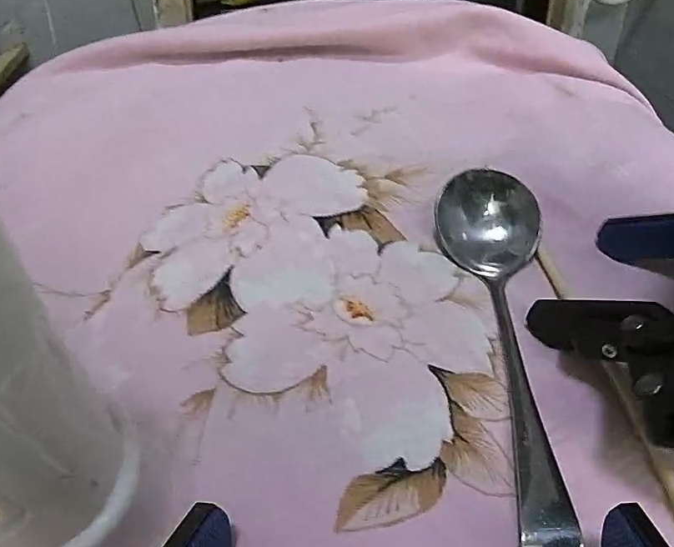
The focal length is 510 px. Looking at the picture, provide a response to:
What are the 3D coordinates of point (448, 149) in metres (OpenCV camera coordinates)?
(0.056, -0.066, 0.257)

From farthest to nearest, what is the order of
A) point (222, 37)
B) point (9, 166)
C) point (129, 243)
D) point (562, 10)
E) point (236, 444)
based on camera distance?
point (562, 10)
point (222, 37)
point (9, 166)
point (129, 243)
point (236, 444)

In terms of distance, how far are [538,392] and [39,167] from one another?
0.973ft

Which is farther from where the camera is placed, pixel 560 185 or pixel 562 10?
pixel 562 10

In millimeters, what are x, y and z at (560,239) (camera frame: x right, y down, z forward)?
(92, -17, 200)

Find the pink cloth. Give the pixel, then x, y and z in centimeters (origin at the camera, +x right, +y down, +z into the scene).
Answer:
(325,84), at (-1.0, -12.2, 31.5)

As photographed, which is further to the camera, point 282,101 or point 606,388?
point 282,101

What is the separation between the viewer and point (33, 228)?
0.230m

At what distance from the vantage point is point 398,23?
1.101 feet

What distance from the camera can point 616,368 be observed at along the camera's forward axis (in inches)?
5.90

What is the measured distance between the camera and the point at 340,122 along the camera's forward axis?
0.905ft

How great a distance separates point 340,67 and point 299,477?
0.285 m

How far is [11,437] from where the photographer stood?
78 millimetres

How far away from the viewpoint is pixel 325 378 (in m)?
0.152

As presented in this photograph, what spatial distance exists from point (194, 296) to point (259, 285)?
0.024 meters

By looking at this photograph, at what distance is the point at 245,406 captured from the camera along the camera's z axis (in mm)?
147

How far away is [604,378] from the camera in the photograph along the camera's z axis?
0.148 m

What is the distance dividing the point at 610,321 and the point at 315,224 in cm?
11.9
